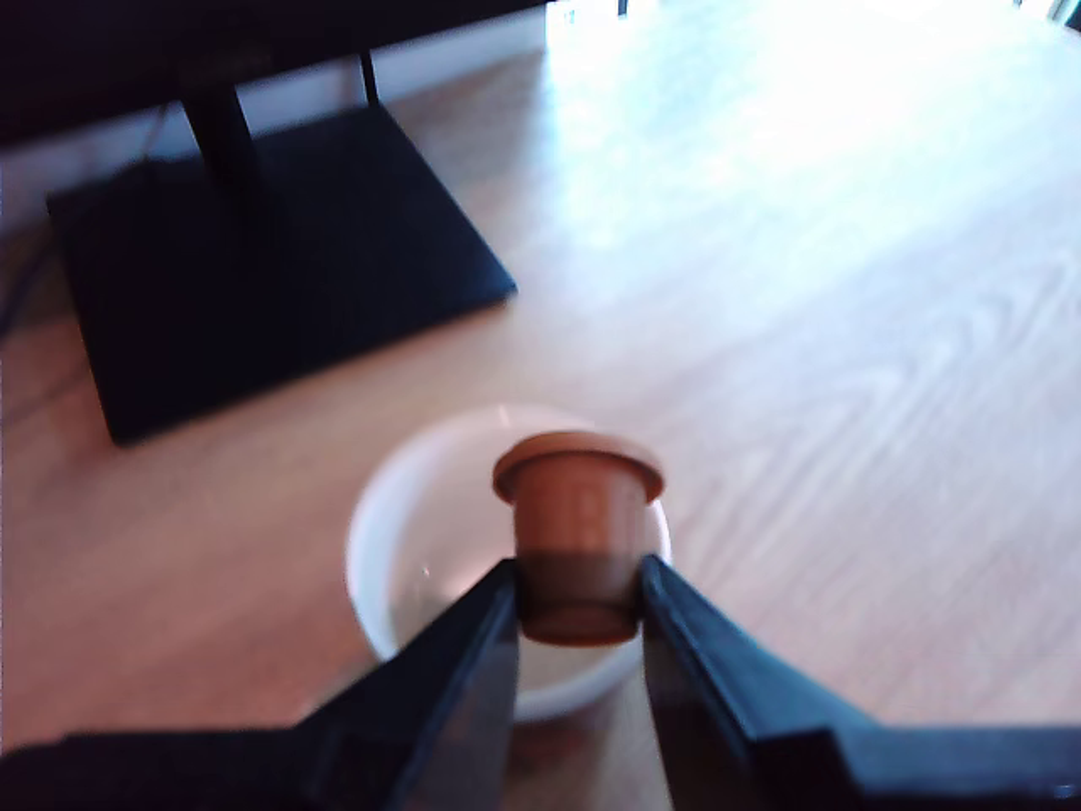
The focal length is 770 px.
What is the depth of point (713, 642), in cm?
9.7
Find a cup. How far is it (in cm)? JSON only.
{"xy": [394, 568], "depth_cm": 21.2}
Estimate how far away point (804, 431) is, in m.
0.321
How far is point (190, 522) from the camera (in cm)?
29.7
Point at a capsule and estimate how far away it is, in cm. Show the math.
Position in the image: (576, 533)
Edge pixels: (578, 433), (578, 646)
Size in the image = 646 - 433 = 213 px
Real size ~ 3.3 cm
Distance from the camera = focal length * real size / size in the image = 770 * 3.3 / 213 = 11.9 cm
